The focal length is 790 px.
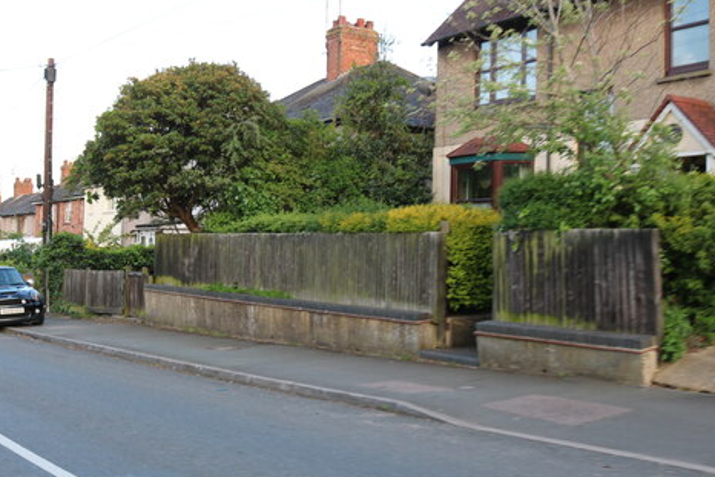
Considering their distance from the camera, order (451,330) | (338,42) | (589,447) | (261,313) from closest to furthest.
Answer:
1. (589,447)
2. (451,330)
3. (261,313)
4. (338,42)

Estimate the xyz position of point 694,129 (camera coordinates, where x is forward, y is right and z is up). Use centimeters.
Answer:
(1468, 618, 200)

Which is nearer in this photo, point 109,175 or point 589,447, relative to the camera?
point 589,447

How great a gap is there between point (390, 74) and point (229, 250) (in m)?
7.65

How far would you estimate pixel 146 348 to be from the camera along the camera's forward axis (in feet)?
48.8

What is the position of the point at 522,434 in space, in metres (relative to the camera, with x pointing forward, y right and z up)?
(7.48, 1.54, -1.84)

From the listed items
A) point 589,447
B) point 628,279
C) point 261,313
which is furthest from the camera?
point 261,313

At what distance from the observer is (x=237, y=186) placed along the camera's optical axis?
70.4ft

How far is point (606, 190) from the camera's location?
10.2m

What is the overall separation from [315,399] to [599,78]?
253 inches

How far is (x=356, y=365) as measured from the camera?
12065 millimetres

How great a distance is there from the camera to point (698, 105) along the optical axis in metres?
15.5

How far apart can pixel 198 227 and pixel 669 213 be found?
56.5 ft

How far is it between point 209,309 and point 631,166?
1011 centimetres

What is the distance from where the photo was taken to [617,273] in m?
10.1

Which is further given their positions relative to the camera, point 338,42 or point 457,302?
point 338,42

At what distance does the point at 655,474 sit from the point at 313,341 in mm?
8962

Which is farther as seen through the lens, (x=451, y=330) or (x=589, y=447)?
(x=451, y=330)

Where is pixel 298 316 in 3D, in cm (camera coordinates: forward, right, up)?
(1491, -112, -148)

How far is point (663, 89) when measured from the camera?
1644 centimetres

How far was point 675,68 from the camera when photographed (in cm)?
1642

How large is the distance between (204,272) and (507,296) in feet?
29.7

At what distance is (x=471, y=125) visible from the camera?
36.2 feet
